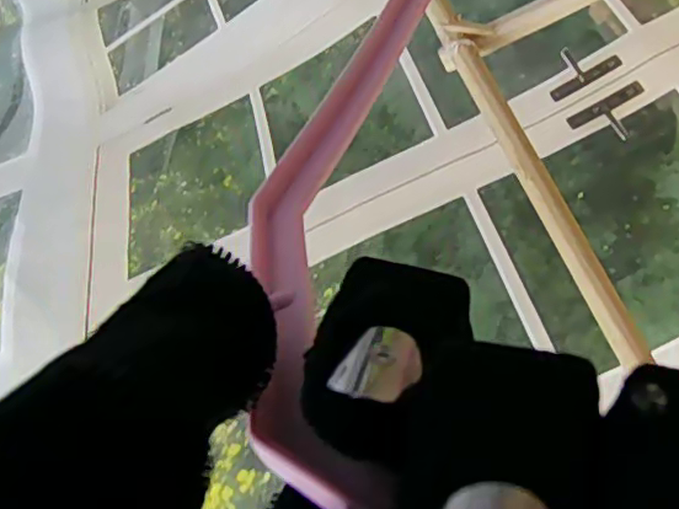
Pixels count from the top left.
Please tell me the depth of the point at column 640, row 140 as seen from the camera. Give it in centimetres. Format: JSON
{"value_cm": 55.0}

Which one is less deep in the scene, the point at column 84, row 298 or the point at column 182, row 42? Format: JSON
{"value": "point at column 84, row 298"}

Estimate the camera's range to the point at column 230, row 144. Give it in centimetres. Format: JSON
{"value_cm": 74.4}

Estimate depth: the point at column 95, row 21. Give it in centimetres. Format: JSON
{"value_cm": 94.7}

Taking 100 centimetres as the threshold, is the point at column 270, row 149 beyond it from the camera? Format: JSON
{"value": false}

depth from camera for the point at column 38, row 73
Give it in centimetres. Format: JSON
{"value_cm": 93.8}

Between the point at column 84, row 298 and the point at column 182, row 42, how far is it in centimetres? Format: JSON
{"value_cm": 34.6}

